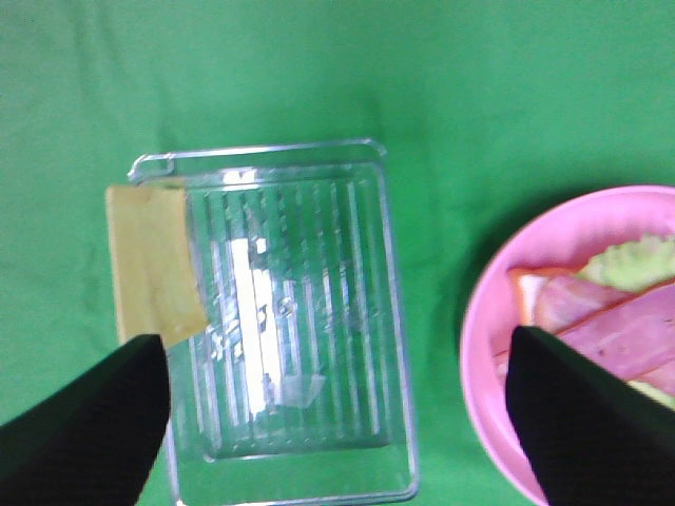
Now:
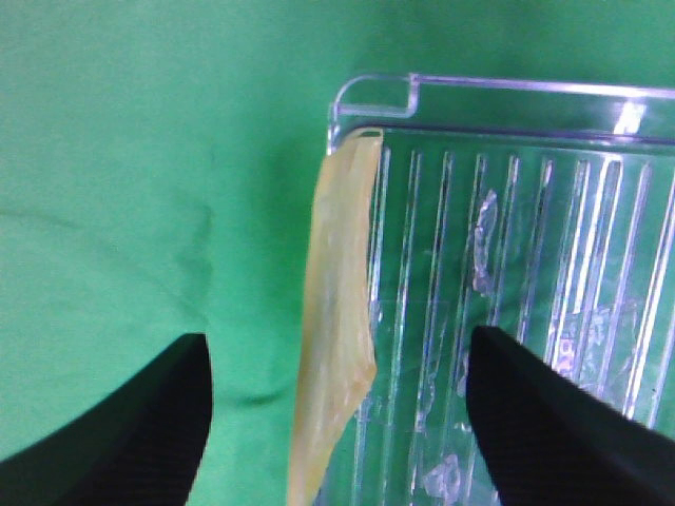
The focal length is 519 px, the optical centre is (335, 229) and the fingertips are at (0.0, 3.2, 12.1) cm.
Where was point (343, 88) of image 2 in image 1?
[134, 163]
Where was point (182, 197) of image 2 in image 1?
[76, 240]
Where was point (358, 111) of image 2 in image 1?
[142, 174]
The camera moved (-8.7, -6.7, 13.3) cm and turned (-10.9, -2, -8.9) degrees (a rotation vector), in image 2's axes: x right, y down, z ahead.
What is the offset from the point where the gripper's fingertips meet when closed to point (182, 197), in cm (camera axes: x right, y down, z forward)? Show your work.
In image 1: (76, 240)
Lens distortion: small
Without the rotation = (76, 240) rotated by (10.9, 2, 8.9) degrees = (102, 102)
Shift in y = 102 - 197 = -95 px
Pixels from centre = 102 - 229 = -127 px
Depth = (focal length * move down - pixels from centre * move ahead) / shift = (519 * (-6.7) - (-127) * 13.3) / (-95) = (-3477.3 - (-1689.1)) / (-95) = -1788.2 / (-95) = 18.8 cm
Right of the camera = (x - centre x) * depth / focal length = (182 - 335) * 18.8 / 519 = -5.5 cm
Down from the camera = (y - centre y) * depth / focal length = (197 - 229) * 18.8 / 519 = -1.2 cm
Offset = (right, down, depth) - fingertips = (-5.5, -1.2, 18.8) - (0.0, 3.2, 12.1) = (-5.5, -4.4, 6.7) cm
Would the fingertips close on that exact spot? no
